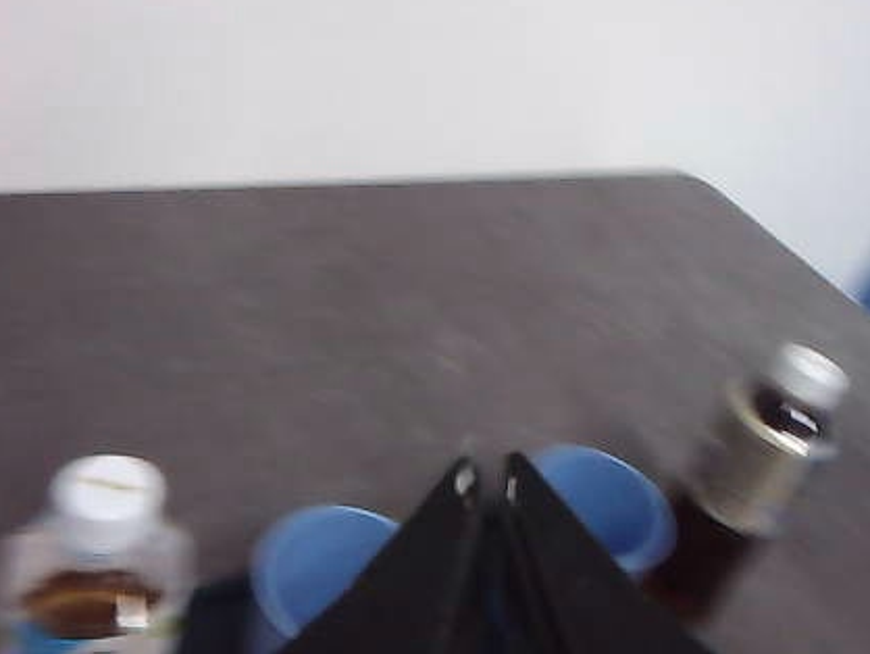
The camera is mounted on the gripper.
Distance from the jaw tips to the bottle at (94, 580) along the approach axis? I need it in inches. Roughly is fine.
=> Still 6 inches.
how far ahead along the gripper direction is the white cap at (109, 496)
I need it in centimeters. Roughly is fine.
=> 17 centimeters in the pointing direction.
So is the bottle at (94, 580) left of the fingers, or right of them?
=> Left for the bottle at (94, 580).
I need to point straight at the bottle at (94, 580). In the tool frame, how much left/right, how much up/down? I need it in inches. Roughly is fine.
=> Move 5 inches to the left and 6 inches down.
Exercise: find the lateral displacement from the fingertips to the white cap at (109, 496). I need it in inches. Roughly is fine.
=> Close to 5 inches to the left.
